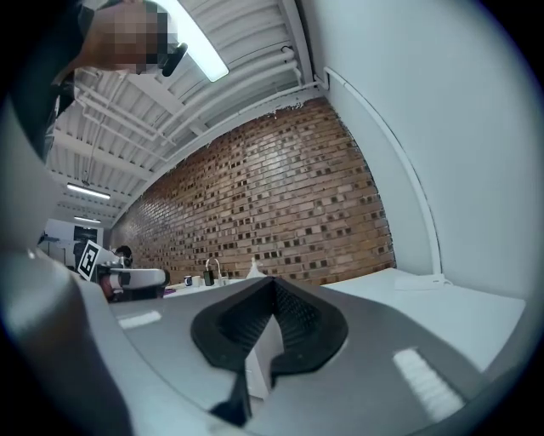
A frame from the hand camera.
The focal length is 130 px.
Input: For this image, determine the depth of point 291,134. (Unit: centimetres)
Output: ~110.3 cm
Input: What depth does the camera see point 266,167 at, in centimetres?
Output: ~111.3 cm
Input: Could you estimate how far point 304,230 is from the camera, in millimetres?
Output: ~908 mm
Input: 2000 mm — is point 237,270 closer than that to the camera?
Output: Yes
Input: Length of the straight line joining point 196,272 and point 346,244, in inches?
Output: ~55.2 in
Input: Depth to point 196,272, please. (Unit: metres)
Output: ~1.146 m
